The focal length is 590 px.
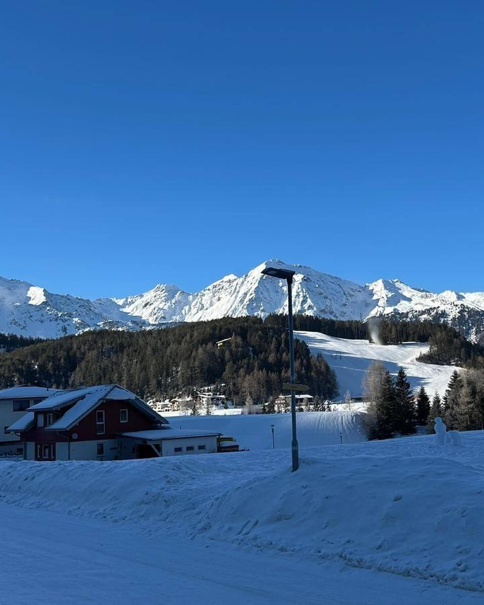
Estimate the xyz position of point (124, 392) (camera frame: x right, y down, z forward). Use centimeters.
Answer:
(-1027, 783, 5188)

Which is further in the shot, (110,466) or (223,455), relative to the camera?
(223,455)

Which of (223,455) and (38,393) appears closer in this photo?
(223,455)

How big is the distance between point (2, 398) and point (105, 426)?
1852cm

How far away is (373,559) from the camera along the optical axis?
446 inches

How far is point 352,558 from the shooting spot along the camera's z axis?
1154 cm

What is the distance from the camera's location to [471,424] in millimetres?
71000

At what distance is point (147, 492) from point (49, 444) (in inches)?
1388

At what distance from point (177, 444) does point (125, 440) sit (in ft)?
16.6

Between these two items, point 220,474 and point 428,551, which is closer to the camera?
point 428,551

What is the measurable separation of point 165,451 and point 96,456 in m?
6.66

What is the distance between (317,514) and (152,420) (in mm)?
41562

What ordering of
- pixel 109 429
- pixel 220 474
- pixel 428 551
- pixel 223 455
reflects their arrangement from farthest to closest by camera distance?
pixel 109 429, pixel 223 455, pixel 220 474, pixel 428 551

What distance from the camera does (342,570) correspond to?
1123 cm

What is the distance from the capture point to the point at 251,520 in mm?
14305

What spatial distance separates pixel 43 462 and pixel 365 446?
16.6 metres

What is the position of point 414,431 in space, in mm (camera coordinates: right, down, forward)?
(22498, 16802, 77375)

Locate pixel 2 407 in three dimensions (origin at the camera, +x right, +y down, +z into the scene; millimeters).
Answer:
(-25558, 11261, 63438)

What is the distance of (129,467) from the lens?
881 inches

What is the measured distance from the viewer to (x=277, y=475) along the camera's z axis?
15.8 meters

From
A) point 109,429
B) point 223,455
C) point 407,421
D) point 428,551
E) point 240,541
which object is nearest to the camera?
point 428,551

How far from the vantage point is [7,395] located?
63312 millimetres

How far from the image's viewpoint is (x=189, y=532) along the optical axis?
14719 mm
